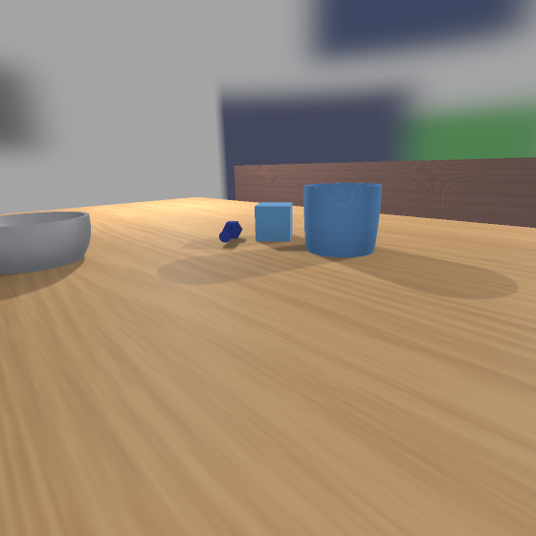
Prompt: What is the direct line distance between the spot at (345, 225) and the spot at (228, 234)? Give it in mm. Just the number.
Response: 160

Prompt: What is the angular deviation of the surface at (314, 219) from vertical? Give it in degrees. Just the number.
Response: 2

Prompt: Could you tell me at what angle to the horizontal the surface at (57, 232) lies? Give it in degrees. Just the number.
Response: 86

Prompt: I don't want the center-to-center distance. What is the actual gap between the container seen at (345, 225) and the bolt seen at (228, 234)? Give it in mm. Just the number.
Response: 101

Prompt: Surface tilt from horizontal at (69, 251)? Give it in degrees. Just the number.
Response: 68

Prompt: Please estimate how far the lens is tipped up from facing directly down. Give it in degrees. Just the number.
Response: 73

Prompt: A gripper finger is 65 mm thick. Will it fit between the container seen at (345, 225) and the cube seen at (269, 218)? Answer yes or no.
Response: No.

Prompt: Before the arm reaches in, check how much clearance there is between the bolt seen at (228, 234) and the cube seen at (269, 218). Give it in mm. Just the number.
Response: 24

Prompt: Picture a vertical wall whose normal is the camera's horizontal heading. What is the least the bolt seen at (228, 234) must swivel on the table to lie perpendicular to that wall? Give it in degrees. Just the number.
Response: 7

